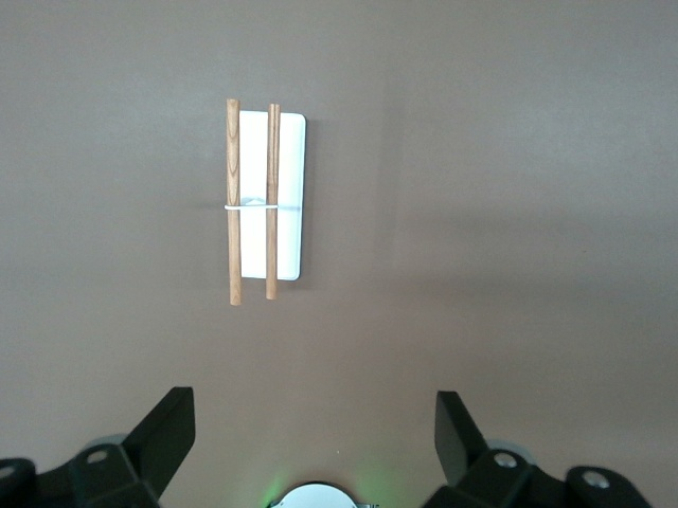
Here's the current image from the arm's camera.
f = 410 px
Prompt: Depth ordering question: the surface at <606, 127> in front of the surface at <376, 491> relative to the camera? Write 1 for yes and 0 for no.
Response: 1

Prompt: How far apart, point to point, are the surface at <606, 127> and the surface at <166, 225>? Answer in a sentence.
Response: The distance is about 25.4 in.

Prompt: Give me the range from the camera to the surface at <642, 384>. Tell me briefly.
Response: About 25.6 in from the camera.

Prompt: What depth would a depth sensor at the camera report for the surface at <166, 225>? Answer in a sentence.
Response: It's roughly 24.1 in from the lens.

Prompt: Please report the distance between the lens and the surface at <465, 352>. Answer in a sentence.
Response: I'd say 25.4 in.

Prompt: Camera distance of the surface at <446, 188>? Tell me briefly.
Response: 23.3 in from the camera.

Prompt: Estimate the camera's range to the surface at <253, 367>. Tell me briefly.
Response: 26.0 in or so.

